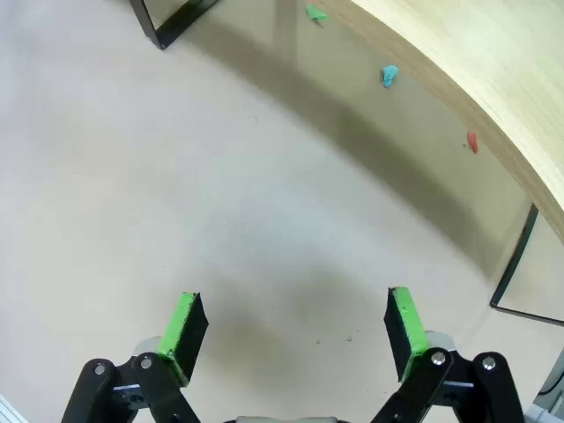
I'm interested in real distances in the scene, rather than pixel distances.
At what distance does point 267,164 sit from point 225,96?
68mm

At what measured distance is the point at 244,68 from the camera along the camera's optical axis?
0.25m

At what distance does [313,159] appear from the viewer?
9.80 inches

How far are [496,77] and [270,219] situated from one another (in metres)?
0.18

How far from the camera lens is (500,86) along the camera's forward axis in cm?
9.7

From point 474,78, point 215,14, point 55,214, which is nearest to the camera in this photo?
point 474,78

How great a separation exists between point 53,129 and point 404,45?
28.4cm

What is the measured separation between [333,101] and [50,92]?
0.27 m

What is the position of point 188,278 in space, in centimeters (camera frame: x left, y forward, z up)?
(7.2, 23.4, -4.7)

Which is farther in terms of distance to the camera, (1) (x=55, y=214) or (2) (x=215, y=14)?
(2) (x=215, y=14)

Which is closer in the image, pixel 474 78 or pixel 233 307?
pixel 474 78

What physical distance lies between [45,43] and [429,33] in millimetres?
353

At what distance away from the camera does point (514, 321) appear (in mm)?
260

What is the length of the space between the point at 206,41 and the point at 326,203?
0.18 meters

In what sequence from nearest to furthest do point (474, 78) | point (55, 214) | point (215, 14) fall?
point (474, 78) → point (55, 214) → point (215, 14)

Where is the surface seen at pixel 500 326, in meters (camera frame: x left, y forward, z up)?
(-0.222, 0.257, -0.111)

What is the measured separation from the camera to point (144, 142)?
0.776 ft

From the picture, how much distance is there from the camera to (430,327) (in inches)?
9.84

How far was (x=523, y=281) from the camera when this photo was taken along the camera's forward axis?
263mm

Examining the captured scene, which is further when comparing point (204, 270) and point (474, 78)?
point (204, 270)

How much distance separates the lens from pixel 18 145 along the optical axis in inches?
8.77

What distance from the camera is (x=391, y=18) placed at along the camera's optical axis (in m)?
0.10

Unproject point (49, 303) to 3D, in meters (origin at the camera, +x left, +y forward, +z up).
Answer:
(0.204, 0.219, -0.075)
